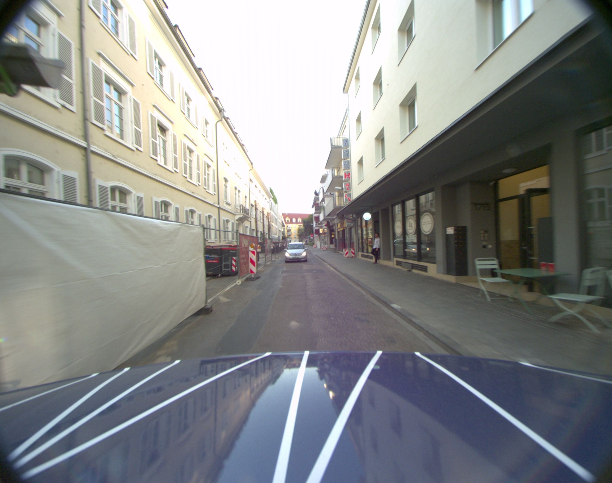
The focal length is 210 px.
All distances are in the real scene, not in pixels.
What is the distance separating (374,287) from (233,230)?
18.1m

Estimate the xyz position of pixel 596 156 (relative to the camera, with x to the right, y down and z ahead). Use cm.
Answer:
(475, -143, 353)

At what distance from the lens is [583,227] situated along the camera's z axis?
355cm

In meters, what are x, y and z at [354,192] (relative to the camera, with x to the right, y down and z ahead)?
(3.72, -4.08, 17.12)

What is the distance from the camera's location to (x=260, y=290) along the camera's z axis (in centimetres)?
771

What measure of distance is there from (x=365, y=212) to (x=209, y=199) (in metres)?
12.0

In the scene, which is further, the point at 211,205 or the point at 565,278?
the point at 211,205

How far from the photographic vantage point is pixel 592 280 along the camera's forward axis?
3609 mm

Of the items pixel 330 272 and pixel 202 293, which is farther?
pixel 330 272

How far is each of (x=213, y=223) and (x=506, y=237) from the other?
17655mm

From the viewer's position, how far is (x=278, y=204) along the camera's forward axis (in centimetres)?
7732

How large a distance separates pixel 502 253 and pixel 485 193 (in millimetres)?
1836

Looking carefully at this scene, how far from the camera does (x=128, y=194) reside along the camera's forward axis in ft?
29.2

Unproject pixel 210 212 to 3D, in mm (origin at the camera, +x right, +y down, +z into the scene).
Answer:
(-7662, -2503, 16973)

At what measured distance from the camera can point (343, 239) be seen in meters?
24.4

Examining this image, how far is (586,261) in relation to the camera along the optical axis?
3.52 metres

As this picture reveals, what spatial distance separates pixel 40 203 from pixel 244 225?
21369 mm

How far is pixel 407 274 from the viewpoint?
912 centimetres

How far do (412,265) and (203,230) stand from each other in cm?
1383

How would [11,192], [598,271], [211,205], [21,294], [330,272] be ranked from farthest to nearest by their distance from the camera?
[211,205] → [330,272] → [11,192] → [598,271] → [21,294]

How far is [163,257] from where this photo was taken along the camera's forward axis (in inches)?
129

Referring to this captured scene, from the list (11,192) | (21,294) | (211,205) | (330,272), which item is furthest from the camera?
(211,205)
